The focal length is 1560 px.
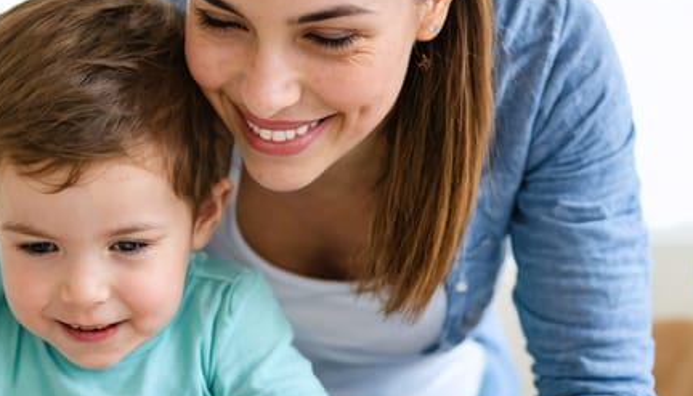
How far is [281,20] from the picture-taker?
3.62 feet

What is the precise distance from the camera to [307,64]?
3.75 feet

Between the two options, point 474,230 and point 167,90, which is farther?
point 474,230

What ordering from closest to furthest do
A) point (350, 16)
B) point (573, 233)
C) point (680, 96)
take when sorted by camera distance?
point (350, 16) → point (573, 233) → point (680, 96)

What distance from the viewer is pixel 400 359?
1.57 metres

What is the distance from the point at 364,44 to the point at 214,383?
29 cm

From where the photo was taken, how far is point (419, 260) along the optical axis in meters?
1.36

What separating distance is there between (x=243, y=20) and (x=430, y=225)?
308 millimetres

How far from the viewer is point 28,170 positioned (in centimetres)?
114

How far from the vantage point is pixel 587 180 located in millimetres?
1365

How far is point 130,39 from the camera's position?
3.98ft

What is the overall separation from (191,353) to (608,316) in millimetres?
358

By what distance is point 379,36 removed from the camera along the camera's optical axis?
1155 millimetres

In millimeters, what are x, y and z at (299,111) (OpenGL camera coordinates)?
(-36, 65, -1175)

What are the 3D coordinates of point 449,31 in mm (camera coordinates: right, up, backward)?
(87, 140, -1326)

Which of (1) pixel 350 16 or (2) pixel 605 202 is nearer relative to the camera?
(1) pixel 350 16

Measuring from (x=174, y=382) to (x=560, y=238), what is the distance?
0.36m

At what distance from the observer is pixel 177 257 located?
3.91ft

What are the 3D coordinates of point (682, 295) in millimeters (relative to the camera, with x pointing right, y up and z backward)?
(825, -241, -3906)

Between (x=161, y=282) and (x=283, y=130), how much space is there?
149mm

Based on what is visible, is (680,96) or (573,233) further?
(680,96)

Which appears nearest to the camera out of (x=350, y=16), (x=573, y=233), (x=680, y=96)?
(x=350, y=16)

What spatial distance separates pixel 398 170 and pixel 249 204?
0.50ft
